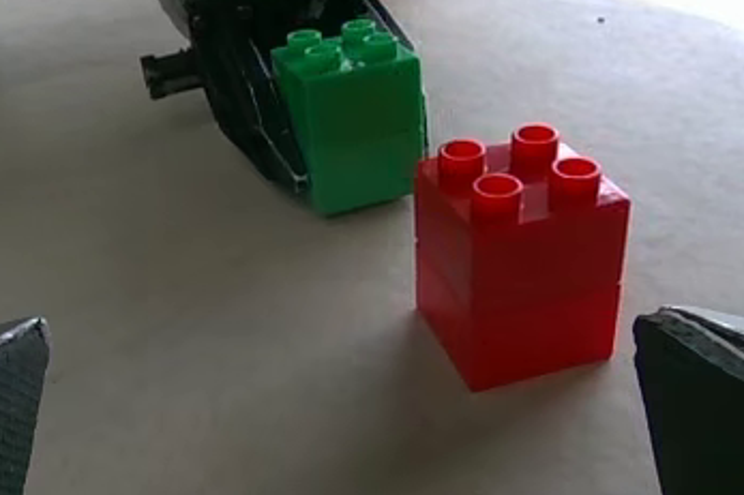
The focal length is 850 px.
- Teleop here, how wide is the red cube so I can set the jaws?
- 42 mm
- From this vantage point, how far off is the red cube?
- 157 mm
